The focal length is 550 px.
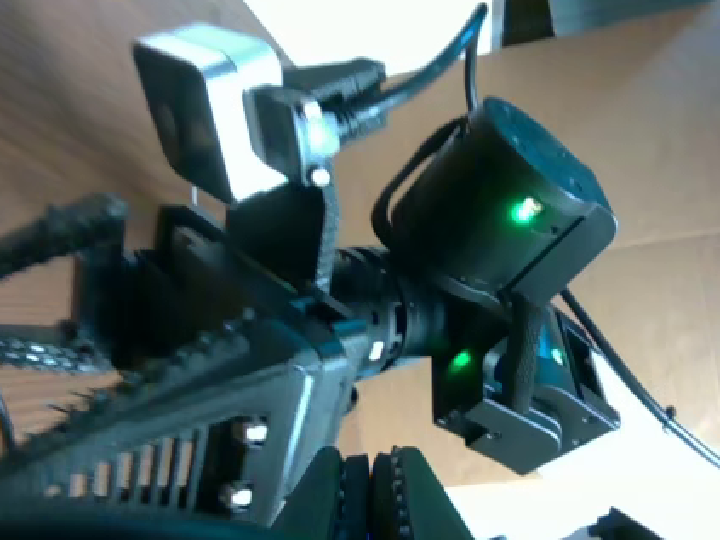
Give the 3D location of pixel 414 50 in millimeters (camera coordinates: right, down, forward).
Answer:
(105, -421, 1067)

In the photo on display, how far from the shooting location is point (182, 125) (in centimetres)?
15.1

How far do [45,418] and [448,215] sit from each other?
29.2cm

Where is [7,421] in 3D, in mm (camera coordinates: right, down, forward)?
(-201, 86, 314)

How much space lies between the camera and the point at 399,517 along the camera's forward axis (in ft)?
0.234

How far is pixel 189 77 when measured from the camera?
13.6 centimetres

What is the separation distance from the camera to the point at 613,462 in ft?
0.923

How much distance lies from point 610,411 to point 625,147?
3.005 feet

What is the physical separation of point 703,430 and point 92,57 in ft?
3.626

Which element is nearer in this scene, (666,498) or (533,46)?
(666,498)

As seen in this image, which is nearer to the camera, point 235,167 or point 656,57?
point 235,167

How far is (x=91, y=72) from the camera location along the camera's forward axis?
0.440 metres

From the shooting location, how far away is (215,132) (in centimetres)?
14.0

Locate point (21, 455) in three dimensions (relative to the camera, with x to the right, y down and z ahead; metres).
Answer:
(-0.067, 0.037, 0.109)

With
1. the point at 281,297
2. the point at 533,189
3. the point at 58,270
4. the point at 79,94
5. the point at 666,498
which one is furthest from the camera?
the point at 79,94

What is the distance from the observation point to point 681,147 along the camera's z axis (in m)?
1.022

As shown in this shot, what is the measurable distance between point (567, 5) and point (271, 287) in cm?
421.8

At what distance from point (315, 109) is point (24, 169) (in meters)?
0.296

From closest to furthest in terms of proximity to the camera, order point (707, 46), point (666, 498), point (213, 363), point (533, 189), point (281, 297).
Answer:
point (213, 363)
point (281, 297)
point (533, 189)
point (666, 498)
point (707, 46)

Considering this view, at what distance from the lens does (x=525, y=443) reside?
9.19 inches

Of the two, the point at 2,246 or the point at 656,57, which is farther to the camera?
the point at 656,57

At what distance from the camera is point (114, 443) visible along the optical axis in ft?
0.378

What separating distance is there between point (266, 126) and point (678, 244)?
1.066 m
